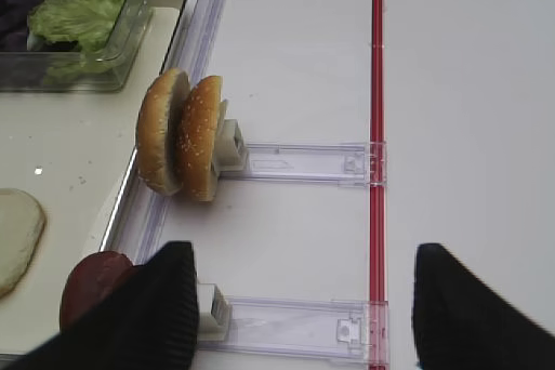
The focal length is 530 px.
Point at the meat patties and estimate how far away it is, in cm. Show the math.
Location: (92, 287)
Edges: (60, 306), (122, 254)
Apparent size = sqrt((122 - 60)**2 + (306 - 254)**2) = 81 px
Actual size ~ 4.6 cm
Depth = focal length * actual size / apparent size = 530 * 4.6 / 81 = 30.1 cm
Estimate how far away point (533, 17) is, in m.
0.501
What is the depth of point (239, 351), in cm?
33.1
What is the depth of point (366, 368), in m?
0.320
